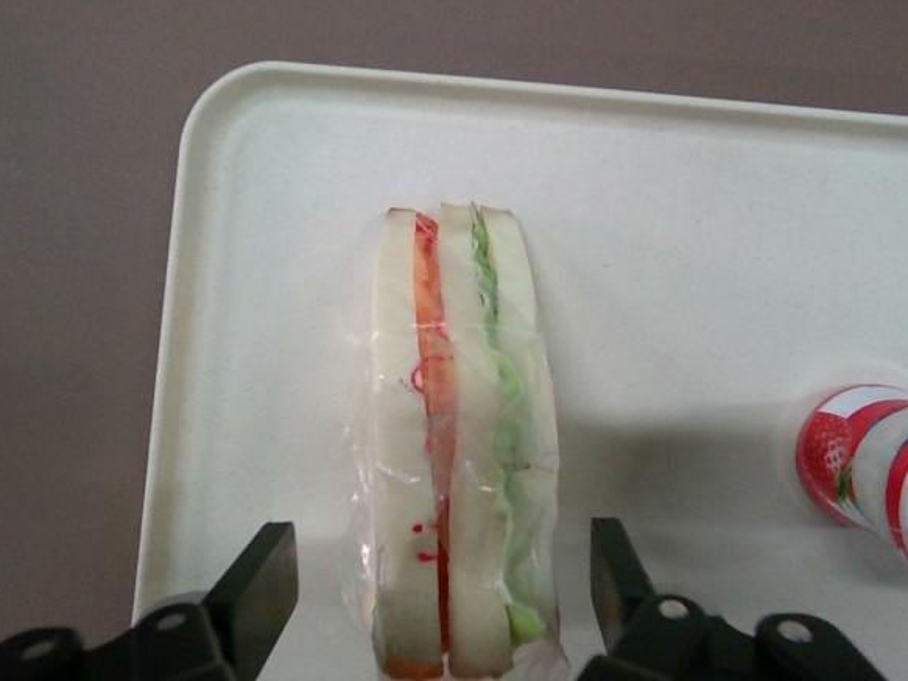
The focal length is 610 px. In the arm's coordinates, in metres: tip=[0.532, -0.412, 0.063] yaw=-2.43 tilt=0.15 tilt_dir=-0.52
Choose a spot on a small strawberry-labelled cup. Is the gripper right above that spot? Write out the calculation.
Small strawberry-labelled cup: pixel (891, 471)
Spot straight below the gripper: (438, 509)
Offset right in the image ≈ 0.119 m
Offset up in the image ≈ 0.011 m
Image right, in the arm's axes = (cos(yaw), sin(yaw)) = (cos(-2.43), sin(-2.43)) = (-0.757, -0.653)
Image up, in the arm's axes = (-sin(yaw), cos(yaw)) = (0.653, -0.757)
Move = offset right · image right + offset up · image up = 0.119 · (-0.757, -0.653) + 0.011 · (0.653, -0.757) = (-0.083, -0.086) m
Target = tip + move = (0.532, -0.412) + (-0.083, -0.086) = (0.449, -0.498) m
Distance to move = √((-0.083)² + (-0.086)²) = 0.120 m
Lined up (within 0.02 m)? 0.120 ≥ 0.02, so no
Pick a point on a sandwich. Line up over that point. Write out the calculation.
Sandwich: pixel (455, 448)
Spot straight below the gripper: (438, 509)
Offset right in the image ≈ 0.007 m
Offset up in the image ≈ 0.022 m
Image right, in the arm's axes = (cos(yaw), sin(yaw)) = (cos(-2.43), sin(-2.43)) = (-0.757, -0.653)
Image up, in the arm's axes = (-sin(yaw), cos(yaw)) = (0.653, -0.757)
Move = offset right · image right + offset up · image up = 0.007 · (-0.757, -0.653) + 0.022 · (0.653, -0.757) = (0.009, -0.021) m
Target = tip + move = (0.532, -0.412) + (0.009, -0.021) = (0.541, -0.433) m
Distance to move = √(0.009² + (-0.021)²) = 0.023 m
Lined up before moving (within 0.02 m)? 0.023 ≥ 0.02, so no
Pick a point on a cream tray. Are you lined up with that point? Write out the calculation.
Cream tray: pixel (728, 278)
Spot straight below the gripper: (438, 509)
Offset right in the image ≈ 0.097 m
Offset up in the image ≈ 0.064 m
Image right, in the arm's axes = (cos(yaw), sin(yaw)) = (cos(-2.43), sin(-2.43)) = (-0.757, -0.653)
Image up, in the arm's axes = (-sin(yaw), cos(yaw)) = (0.653, -0.757)
Move = offset right · image right + offset up · image up = 0.097 · (-0.757, -0.653) + 0.064 · (0.653, -0.757) = (-0.032, -0.112) m
Target = tip + move = (0.532, -0.412) + (-0.032, -0.112) = (0.500, -0.524) m
Distance to move = √((-0.032)² + (-0.112)²) = 0.116 m
Lined up (within 0.02 m)? 0.116 ≥ 0.02, so no
